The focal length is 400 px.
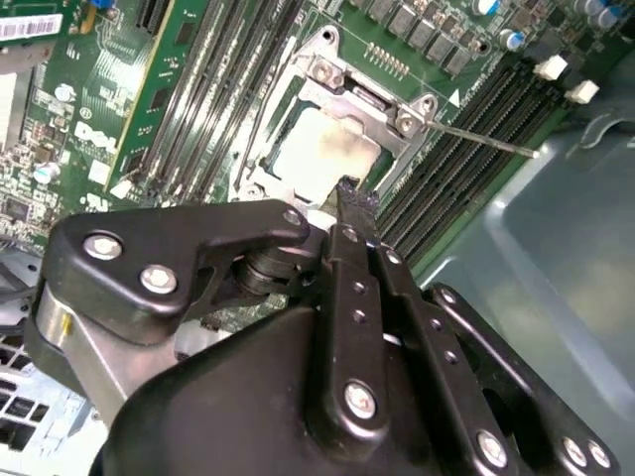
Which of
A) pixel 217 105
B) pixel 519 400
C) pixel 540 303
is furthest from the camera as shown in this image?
pixel 217 105

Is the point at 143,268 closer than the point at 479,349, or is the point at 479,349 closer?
the point at 143,268

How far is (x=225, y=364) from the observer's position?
0.066m

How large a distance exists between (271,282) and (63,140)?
0.505 feet

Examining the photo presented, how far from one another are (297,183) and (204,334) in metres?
0.150

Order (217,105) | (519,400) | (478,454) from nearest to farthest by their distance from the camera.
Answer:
(478,454) < (519,400) < (217,105)

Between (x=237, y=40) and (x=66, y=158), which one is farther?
(x=66, y=158)

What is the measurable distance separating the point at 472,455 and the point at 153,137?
7.07 inches

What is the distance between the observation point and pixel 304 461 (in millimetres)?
58

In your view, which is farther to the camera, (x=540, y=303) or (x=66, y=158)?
(x=66, y=158)

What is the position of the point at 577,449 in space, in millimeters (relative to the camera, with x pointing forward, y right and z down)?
(79, 53, 44)

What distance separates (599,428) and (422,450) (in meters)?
0.093

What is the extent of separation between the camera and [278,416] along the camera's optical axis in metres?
0.062

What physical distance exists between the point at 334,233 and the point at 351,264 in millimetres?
17

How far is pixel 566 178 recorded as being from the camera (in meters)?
0.181

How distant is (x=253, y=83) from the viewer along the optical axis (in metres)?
0.178

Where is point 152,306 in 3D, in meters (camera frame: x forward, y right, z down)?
(0.065, -0.027, 0.012)

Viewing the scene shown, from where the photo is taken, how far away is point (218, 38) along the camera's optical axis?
16.7 centimetres

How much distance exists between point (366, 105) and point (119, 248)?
138 millimetres

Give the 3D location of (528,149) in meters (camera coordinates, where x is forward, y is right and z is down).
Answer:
(0.198, 0.107, -0.044)

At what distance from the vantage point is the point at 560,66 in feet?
0.527

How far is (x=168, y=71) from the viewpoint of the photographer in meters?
0.161

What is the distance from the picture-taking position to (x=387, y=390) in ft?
0.223
